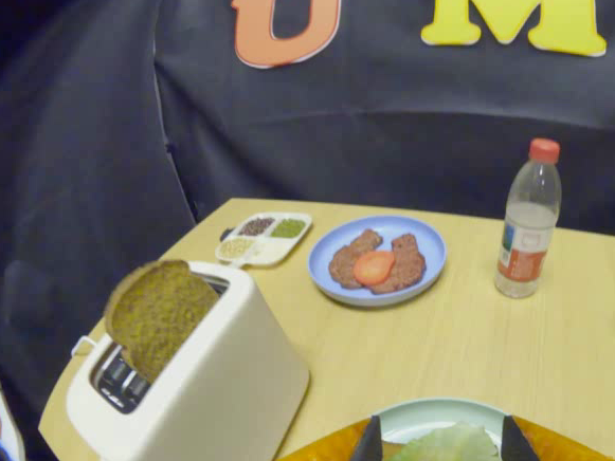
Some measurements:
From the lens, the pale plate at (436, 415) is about 26 cm away.
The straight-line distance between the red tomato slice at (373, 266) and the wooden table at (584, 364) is 32 cm.
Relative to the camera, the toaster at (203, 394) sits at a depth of 21 cm.
